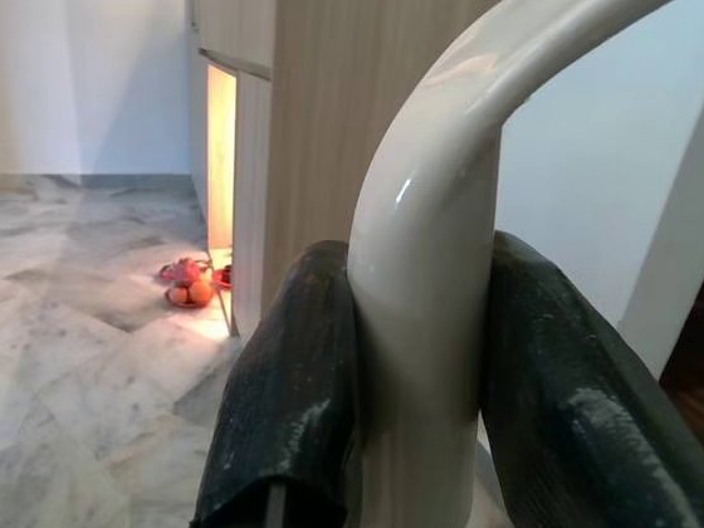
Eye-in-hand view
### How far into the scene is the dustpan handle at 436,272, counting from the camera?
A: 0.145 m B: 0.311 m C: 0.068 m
C

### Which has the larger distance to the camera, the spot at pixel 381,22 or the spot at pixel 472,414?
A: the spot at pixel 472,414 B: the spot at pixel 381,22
B

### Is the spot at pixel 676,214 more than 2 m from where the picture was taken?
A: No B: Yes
A

